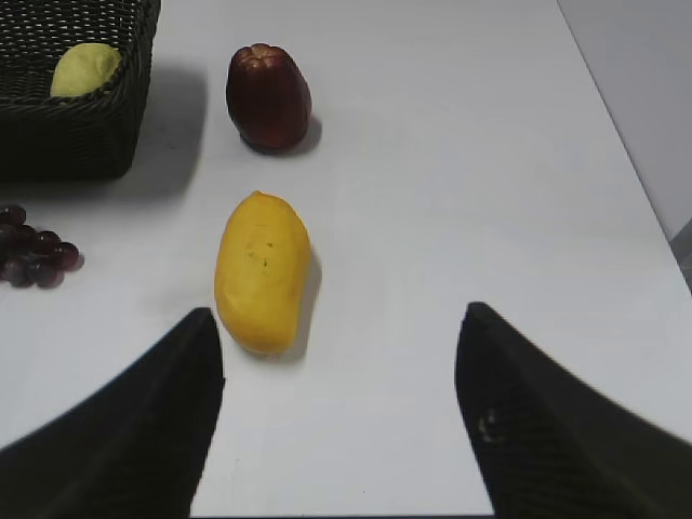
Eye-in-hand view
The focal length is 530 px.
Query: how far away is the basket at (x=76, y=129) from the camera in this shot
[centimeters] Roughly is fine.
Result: Depth: 35 cm.
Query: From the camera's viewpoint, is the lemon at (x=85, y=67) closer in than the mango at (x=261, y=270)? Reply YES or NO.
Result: NO
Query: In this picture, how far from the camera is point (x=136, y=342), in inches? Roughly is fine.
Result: Looks like 13 in.
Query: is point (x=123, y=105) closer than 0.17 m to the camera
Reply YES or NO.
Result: NO
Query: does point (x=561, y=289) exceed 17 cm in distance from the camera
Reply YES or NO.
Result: YES
